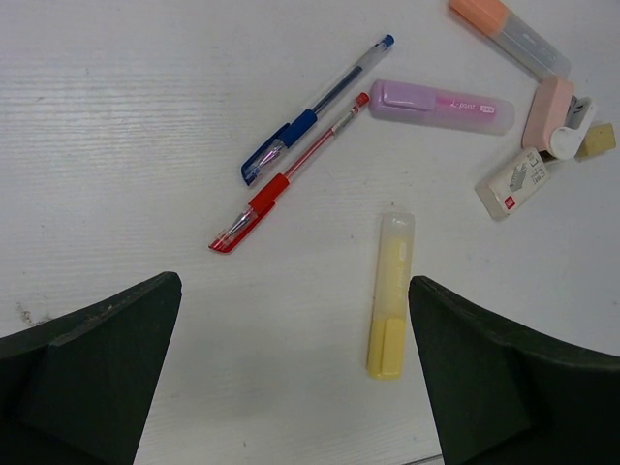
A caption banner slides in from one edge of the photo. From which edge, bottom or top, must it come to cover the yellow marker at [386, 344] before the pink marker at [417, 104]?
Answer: bottom
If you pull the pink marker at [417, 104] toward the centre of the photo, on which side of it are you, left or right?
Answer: left
